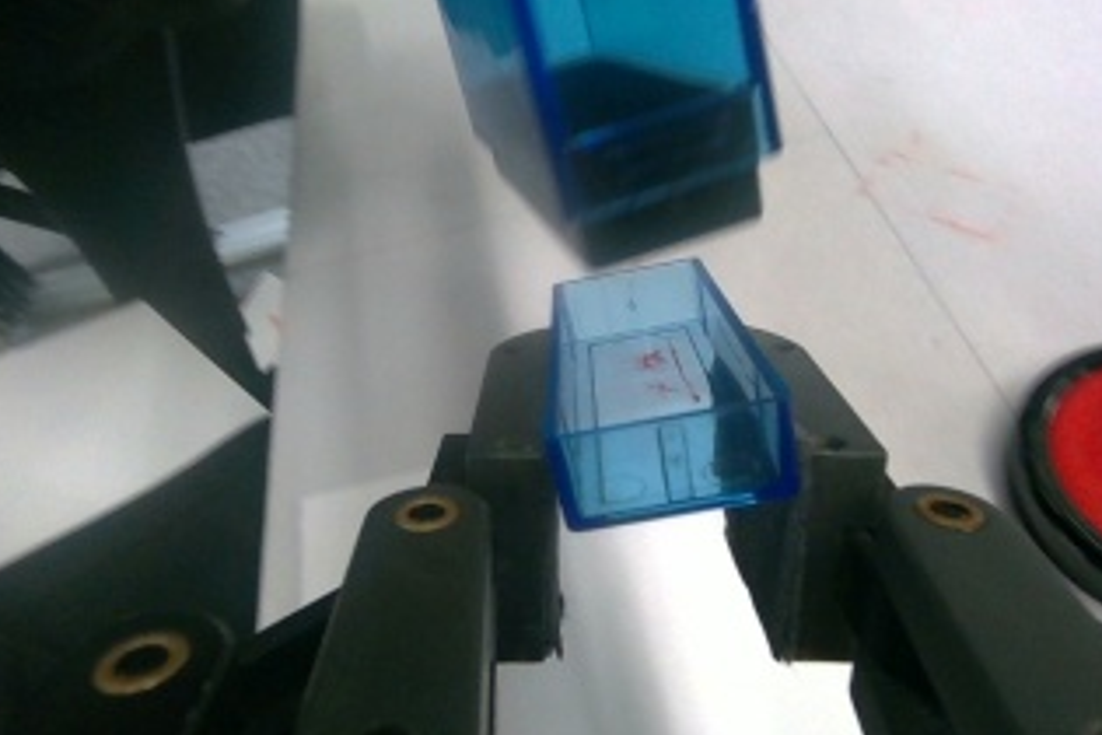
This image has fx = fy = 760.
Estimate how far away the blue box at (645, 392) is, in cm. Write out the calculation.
Physical size: about 2.4 cm
Edges: (551, 407), (776, 373)
Size in pixels = sqrt((776 - 551)^2 + (407 - 373)^2) = 228 px
Distance from the camera = focal length * physical size / size in pixels = 760 * 2.4 / 228 = 8.0 cm
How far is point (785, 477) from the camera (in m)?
0.076
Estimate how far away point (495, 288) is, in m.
0.247
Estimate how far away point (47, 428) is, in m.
0.260
